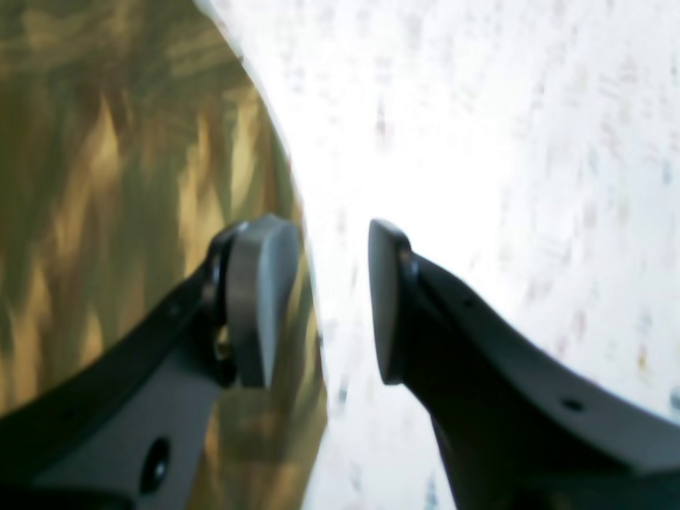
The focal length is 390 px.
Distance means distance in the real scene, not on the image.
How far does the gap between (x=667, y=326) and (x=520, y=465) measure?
24.8 centimetres

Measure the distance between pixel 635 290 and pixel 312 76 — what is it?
23.2cm

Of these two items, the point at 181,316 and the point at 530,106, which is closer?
the point at 181,316

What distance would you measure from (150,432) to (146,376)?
0.010m

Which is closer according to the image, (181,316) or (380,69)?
(181,316)

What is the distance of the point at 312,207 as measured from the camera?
0.696 feet

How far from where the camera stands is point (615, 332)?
0.232 meters

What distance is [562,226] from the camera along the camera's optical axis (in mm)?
243

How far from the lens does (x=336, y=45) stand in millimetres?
235

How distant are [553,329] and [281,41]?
22.8cm

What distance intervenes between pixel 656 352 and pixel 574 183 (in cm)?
10.9

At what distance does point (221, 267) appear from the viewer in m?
0.086

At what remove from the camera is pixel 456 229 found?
22.7 cm

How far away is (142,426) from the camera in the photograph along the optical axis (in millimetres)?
60

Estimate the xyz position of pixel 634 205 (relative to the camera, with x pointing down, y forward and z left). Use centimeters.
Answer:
(-3.2, 25.9, -18.8)

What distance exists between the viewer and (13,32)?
202mm

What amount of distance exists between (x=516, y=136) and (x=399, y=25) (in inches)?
4.03

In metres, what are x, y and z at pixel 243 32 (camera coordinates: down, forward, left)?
(-0.131, 0.225, 0.057)

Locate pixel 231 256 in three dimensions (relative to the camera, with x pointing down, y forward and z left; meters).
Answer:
(0.000, 0.086, 0.025)

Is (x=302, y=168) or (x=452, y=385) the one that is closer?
(x=452, y=385)

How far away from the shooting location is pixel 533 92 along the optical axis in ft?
0.857
